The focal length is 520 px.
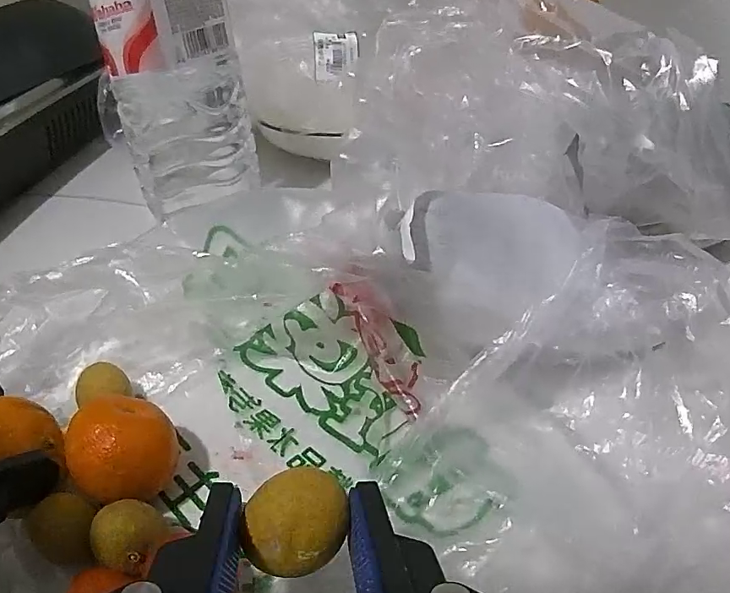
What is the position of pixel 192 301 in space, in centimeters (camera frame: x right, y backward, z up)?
(-7.3, -21.3, -0.2)

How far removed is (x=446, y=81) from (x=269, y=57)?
19.7 centimetres

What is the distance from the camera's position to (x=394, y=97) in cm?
18.4

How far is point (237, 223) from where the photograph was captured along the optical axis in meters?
0.216

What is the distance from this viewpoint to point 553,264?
0.164 meters

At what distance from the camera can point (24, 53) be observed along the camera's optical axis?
0.387m

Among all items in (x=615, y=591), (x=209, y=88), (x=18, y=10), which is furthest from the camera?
(x=18, y=10)

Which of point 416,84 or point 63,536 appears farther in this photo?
point 416,84

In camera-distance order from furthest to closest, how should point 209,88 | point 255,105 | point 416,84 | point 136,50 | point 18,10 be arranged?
1. point 18,10
2. point 255,105
3. point 209,88
4. point 136,50
5. point 416,84

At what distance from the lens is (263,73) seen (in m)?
0.326

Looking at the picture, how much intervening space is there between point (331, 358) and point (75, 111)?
0.411m

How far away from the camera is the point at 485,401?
16.4cm

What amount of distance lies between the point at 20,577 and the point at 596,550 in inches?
7.46

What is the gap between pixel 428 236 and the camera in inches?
6.10

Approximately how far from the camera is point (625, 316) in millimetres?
156

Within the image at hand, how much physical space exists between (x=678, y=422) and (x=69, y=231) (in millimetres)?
377

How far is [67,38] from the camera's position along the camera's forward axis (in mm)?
423

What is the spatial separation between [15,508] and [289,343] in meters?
0.124

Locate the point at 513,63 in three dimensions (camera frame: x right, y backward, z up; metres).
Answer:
(0.050, -0.154, 0.076)

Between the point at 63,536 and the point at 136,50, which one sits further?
the point at 136,50

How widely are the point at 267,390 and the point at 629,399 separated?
135mm

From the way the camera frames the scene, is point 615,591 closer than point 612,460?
Yes

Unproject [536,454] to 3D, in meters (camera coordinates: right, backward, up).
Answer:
(0.058, -0.160, -0.050)
